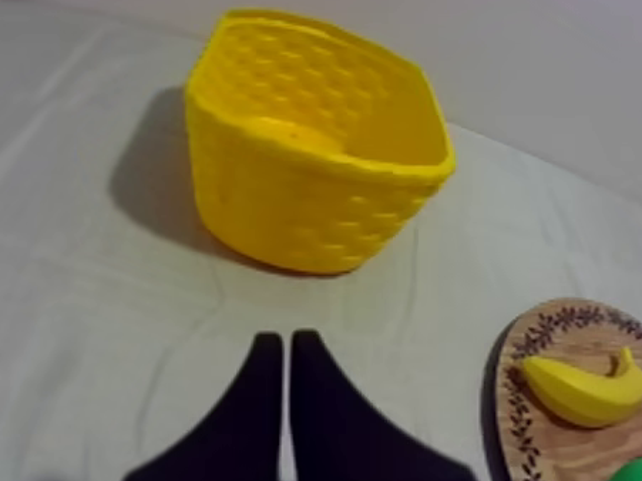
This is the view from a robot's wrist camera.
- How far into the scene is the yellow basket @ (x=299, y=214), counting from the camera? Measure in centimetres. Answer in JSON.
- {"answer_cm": 35.5}
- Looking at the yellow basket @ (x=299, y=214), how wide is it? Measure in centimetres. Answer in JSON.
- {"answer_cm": 17.7}
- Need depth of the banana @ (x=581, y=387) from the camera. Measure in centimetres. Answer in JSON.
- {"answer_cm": 34.8}
